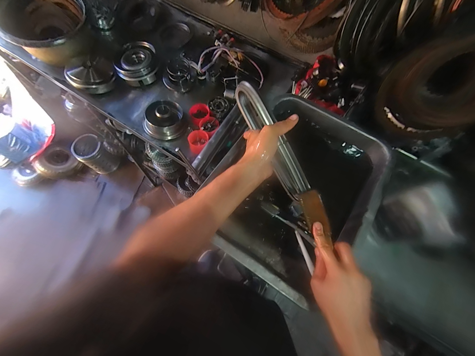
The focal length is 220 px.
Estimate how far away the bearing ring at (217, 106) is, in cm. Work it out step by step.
Endpoints: (210, 111), (227, 100)
Physical span ≈ 7.2 cm
Apparent span = √((227 − 210)² + (111 − 100)²) = 20 px
Depth = focal length × physical span ÷ apparent span = 220 × 7.2 ÷ 20 = 79.2 cm
